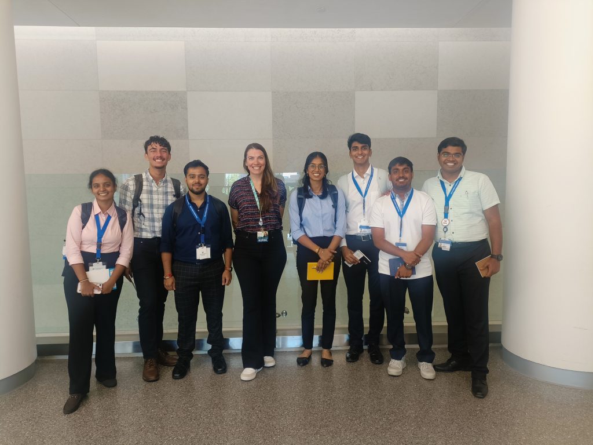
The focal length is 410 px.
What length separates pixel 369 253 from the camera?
3.66 m

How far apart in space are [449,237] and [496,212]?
41 centimetres

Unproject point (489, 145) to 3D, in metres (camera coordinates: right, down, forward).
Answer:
(2.59, -1.04, 5.54)

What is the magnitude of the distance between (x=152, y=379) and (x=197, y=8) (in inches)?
145

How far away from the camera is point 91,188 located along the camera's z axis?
3104 mm

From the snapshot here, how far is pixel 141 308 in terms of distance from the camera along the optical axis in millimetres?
3512

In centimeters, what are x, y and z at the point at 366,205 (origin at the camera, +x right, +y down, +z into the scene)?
(62, -15, 366)

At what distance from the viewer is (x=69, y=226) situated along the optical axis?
3014 mm

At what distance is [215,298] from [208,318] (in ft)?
0.71

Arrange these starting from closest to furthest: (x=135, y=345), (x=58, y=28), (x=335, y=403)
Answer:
(x=335, y=403)
(x=135, y=345)
(x=58, y=28)

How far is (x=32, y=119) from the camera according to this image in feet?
17.1

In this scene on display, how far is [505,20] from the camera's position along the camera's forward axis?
193 inches

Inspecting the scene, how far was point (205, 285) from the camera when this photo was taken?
3484 mm

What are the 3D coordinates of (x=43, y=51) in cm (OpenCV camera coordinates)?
(-316, -212, 514)

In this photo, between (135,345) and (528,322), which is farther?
(135,345)

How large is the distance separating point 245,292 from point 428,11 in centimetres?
360

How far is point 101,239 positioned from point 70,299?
50cm

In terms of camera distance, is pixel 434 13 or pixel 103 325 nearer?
pixel 103 325

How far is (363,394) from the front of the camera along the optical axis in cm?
319

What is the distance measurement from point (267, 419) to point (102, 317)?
149 cm

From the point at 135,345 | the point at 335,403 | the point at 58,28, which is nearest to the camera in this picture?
the point at 335,403

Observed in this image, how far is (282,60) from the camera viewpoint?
5.30 meters

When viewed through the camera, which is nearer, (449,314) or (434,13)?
(449,314)
